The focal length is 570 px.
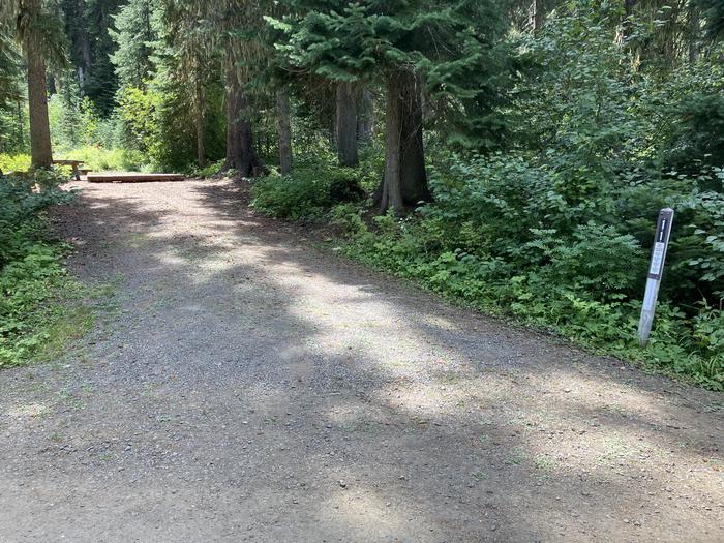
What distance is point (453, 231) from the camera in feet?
27.8

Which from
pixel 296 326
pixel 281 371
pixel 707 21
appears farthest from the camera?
pixel 707 21

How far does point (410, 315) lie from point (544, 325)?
1.45m

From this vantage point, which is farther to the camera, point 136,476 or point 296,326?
point 296,326

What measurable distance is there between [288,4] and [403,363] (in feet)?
21.8

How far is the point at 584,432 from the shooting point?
3797 mm

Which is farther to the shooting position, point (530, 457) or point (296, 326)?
point (296, 326)

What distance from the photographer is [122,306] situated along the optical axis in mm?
6559

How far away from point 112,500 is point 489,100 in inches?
332

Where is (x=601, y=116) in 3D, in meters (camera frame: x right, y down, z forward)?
(3.79, -2.45, 8.95)

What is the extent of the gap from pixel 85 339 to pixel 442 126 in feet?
22.0

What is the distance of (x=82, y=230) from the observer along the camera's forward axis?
1073cm

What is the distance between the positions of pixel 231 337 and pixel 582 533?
3.71 metres

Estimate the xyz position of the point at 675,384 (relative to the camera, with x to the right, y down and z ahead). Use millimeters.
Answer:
(2689, 966, 4848)

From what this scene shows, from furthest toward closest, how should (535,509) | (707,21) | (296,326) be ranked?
(707,21) → (296,326) → (535,509)

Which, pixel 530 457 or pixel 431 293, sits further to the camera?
pixel 431 293

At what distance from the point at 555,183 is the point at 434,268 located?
6.42 ft

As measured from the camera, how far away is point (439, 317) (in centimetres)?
634

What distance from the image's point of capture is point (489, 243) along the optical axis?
7.81m

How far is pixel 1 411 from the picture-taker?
415 centimetres

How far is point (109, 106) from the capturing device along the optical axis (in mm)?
42312

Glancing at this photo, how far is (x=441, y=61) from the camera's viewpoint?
8.83 m

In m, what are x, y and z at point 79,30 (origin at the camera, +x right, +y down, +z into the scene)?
(-22.58, -19.23, 45.16)
